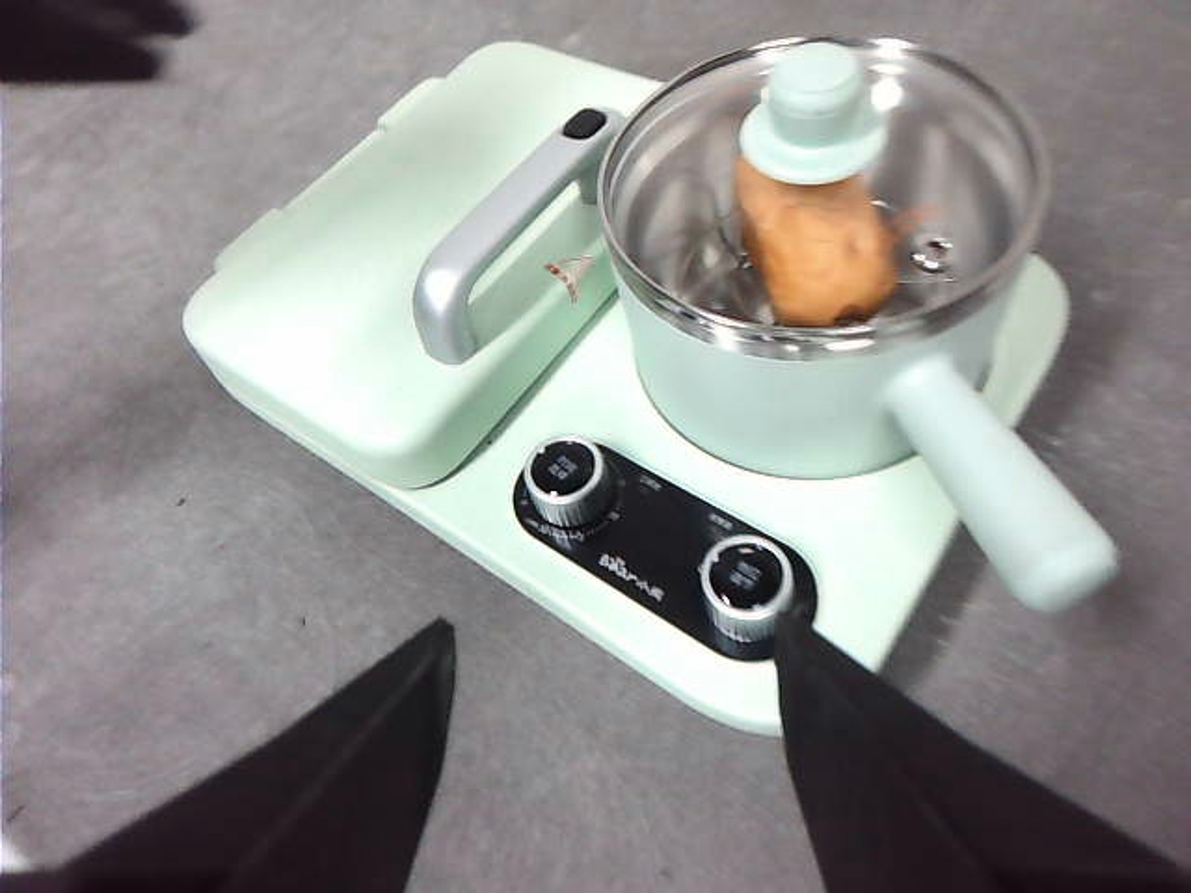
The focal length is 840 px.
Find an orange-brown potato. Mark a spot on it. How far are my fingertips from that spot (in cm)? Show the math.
Where the fingertips would meet: at (616, 645), depth ≈ 12.3 cm
Orange-brown potato: at (816, 240), depth ≈ 30.0 cm
Forward = object depth − fingertip depth = 30.0 − 12.3 = 17.7 cm
Right of the fingertips ≈ 7.2 cm
Down from the fingertips ≈ -10.2 cm
Straight-line distance = √(forward² + right² + down²) = √(17.7² + 7.2² + (-10.2)²) = 21.7 cm
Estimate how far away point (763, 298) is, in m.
0.34
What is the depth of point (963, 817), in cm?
7.2
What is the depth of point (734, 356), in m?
0.28
